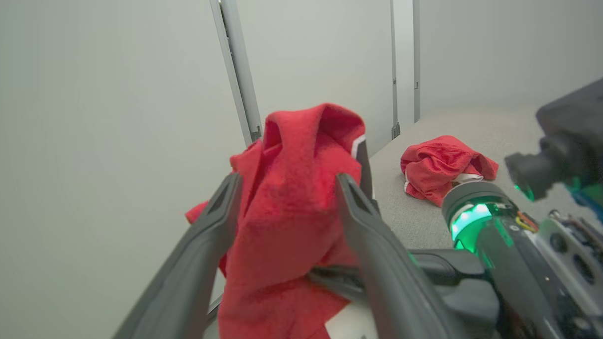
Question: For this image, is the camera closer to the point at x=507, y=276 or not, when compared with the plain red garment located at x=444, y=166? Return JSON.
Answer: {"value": true}

